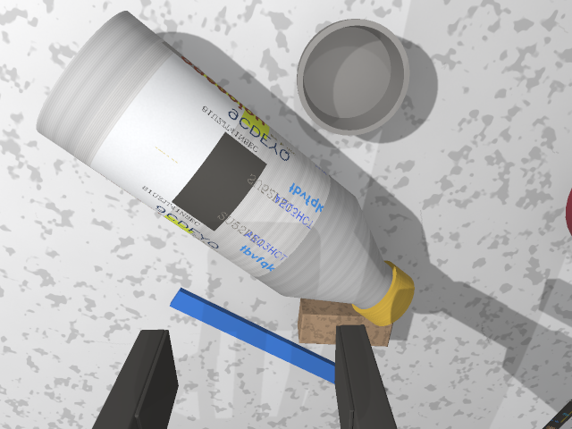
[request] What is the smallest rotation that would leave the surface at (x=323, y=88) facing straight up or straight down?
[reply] ~0°
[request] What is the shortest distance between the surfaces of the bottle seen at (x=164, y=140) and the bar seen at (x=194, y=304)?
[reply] ~0.05 m
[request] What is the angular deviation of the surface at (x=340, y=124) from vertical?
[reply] ~5°
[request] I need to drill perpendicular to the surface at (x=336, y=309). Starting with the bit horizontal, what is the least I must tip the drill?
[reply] ~0°
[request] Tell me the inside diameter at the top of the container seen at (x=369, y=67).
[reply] ~0.04 m
